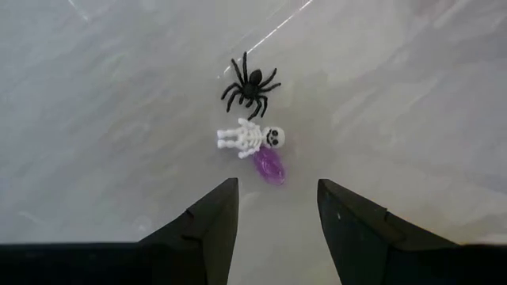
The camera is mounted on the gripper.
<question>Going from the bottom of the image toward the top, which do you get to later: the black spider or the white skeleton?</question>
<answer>the black spider</answer>
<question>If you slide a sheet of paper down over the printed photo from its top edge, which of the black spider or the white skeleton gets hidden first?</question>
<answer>the black spider</answer>
